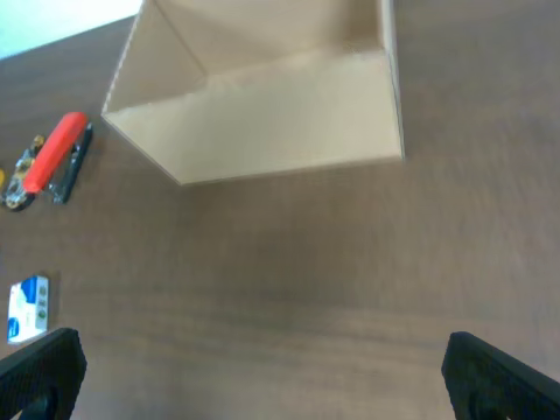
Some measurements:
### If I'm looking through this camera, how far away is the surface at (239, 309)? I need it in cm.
The camera is 27.2 centimeters from the surface at (239, 309).

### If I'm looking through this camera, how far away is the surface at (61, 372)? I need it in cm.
The camera is 8.3 centimeters from the surface at (61, 372).

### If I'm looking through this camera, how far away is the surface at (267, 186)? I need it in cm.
The camera is 30.8 centimeters from the surface at (267, 186).

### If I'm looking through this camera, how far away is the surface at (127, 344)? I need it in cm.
The camera is 29.2 centimeters from the surface at (127, 344).

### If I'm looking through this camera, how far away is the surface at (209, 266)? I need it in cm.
The camera is 29.6 centimeters from the surface at (209, 266).

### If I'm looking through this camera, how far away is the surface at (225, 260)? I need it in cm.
The camera is 29.3 centimeters from the surface at (225, 260).

